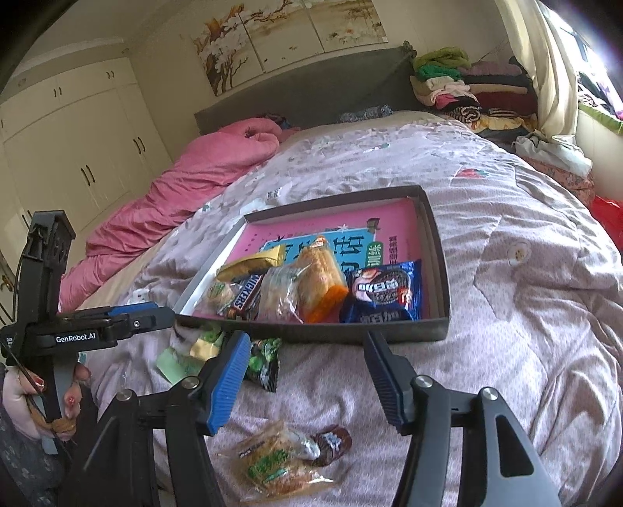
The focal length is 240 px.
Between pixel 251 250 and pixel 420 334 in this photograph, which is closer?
pixel 420 334

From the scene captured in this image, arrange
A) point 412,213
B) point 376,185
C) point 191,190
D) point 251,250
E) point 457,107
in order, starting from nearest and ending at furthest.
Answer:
point 412,213, point 251,250, point 376,185, point 191,190, point 457,107

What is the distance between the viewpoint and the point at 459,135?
58.7cm

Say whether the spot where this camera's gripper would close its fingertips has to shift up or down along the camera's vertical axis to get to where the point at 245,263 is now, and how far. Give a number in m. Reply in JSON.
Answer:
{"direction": "up", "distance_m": 0.048}

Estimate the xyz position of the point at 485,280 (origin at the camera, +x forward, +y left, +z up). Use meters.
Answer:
(0.187, -0.172, -0.008)

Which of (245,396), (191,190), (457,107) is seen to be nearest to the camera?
(245,396)

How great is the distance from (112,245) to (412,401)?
898 mm

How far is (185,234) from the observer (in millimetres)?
549

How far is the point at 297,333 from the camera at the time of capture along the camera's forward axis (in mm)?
196

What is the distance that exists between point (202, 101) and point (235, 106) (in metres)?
0.50

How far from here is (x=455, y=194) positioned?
0.29 meters

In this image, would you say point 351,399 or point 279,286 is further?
point 279,286

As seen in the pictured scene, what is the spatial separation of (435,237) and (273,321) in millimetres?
178

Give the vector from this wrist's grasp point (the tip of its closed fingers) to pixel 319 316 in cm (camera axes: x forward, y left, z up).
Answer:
(7.9, -0.8, -0.1)

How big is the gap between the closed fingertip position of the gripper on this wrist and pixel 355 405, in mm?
74

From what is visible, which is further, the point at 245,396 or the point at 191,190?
the point at 191,190

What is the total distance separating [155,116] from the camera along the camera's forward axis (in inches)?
79.11

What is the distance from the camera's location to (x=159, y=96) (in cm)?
184.4

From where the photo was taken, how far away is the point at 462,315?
0.18 meters

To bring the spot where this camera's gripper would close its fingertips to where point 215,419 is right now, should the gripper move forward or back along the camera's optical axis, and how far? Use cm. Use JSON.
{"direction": "back", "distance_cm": 6.7}

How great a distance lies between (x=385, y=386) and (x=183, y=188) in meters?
0.85

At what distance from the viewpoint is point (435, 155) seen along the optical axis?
19.02 inches

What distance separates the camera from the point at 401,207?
30.4cm

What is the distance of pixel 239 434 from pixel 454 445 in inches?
6.40

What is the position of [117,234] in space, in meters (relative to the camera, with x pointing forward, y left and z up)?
(0.613, 0.652, 0.130)

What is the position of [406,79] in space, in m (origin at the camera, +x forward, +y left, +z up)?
(1.326, -0.785, 1.545)

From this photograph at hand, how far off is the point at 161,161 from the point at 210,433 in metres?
3.16
